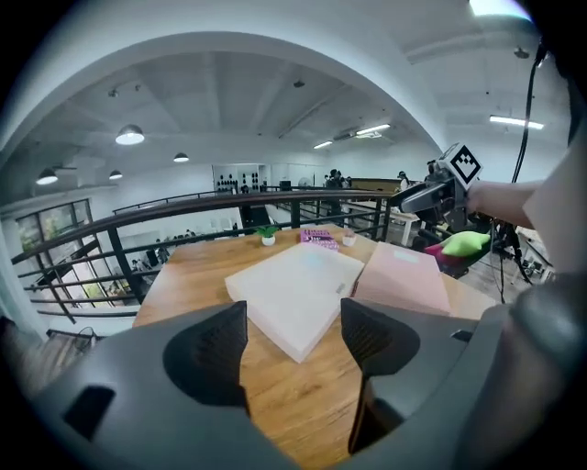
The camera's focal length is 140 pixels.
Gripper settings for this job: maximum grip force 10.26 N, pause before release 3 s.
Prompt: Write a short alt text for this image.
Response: Gripper view of boxes on a wooden table

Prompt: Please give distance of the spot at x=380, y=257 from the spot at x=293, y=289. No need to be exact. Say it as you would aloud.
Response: Thirty-one centimetres.

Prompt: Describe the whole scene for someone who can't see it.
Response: A gripper's dark jaws point toward a wooden table holding a large white box, a pink box, a small purple item and a little green plant. Behind the table is a dark railing, with a bright, white-walled room beyond it. On the right, a hand holds another device with a black-and-white square marker on it.

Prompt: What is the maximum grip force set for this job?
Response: 10.26 N

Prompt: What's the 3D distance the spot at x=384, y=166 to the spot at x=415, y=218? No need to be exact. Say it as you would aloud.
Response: Four hundred twenty-one centimetres.

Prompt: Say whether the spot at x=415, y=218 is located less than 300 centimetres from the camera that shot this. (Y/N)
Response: Y.

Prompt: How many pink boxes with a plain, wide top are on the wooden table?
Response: One

